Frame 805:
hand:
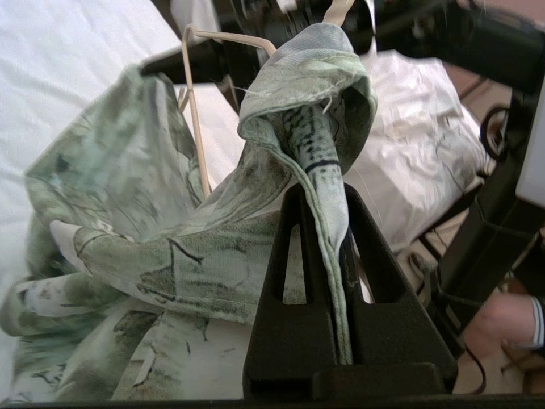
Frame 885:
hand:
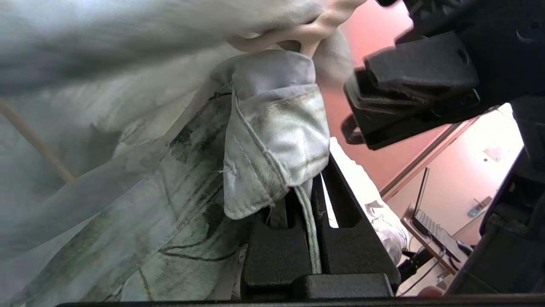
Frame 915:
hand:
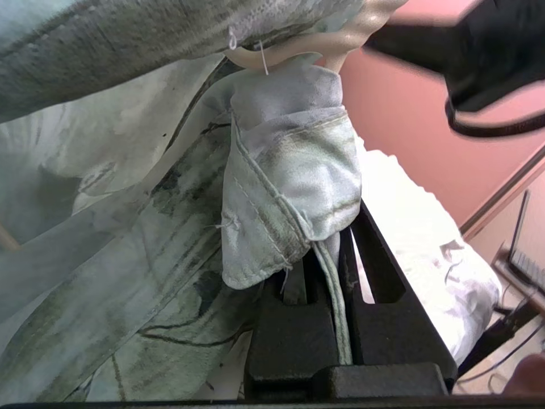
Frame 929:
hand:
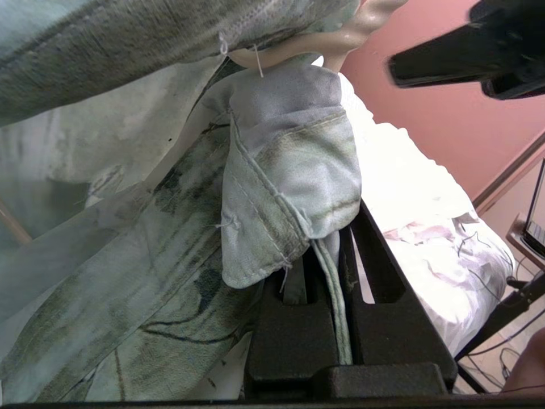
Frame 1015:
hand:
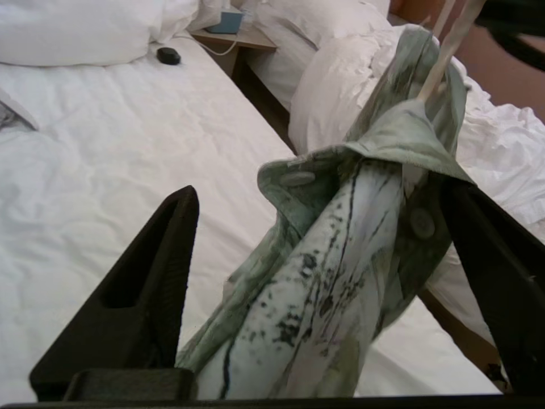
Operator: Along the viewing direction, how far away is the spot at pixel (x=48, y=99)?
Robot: 69.3 cm
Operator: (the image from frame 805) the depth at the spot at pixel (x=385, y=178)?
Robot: 107.3 cm
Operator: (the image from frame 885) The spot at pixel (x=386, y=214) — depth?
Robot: 146.0 cm
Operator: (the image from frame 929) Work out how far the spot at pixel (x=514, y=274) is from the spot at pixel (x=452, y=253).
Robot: 35.9 cm
